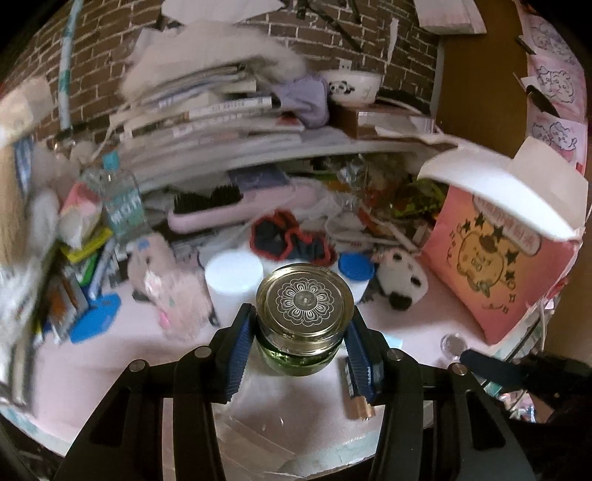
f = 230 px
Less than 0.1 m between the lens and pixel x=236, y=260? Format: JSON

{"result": false}

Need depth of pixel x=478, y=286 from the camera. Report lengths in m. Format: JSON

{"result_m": 0.168}

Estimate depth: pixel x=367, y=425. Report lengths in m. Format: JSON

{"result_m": 0.114}

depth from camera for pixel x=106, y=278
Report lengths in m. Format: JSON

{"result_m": 0.184}

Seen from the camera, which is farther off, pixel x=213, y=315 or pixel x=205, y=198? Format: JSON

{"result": "pixel x=205, y=198"}

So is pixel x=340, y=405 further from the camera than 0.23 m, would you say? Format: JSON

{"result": false}

